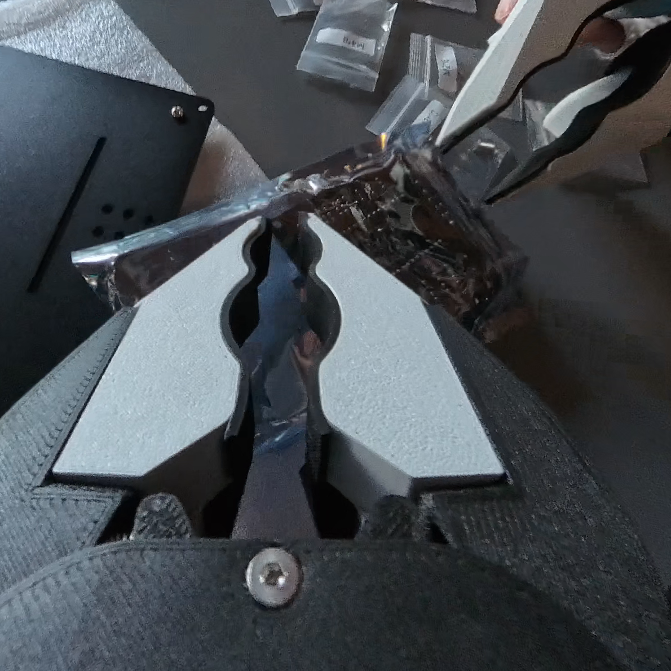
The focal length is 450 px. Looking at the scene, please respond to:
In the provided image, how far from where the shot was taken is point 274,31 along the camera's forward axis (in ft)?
0.672

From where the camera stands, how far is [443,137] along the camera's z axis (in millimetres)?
173

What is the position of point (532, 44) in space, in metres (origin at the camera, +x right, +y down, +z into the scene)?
(0.069, -0.104, 0.153)

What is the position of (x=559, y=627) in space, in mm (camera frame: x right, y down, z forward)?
(22, 28, 55)

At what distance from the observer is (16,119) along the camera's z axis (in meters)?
0.155

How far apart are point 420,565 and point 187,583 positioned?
2.6 cm

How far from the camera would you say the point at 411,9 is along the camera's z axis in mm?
229

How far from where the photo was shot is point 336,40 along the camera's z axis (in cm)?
20.7

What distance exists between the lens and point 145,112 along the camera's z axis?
16.9cm

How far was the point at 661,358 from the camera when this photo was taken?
0.694 feet

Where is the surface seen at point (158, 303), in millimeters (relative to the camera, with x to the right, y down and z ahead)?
(-38, -8, 93)

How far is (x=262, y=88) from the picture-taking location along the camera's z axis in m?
0.196

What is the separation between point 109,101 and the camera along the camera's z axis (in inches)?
6.53
